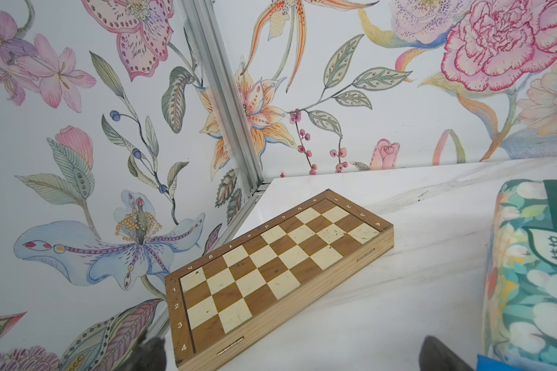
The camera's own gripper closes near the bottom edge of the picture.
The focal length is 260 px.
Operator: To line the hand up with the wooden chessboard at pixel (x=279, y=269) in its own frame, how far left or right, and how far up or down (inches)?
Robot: left: 0.6 and down: 3.3
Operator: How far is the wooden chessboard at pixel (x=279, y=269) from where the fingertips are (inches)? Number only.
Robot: 6.7
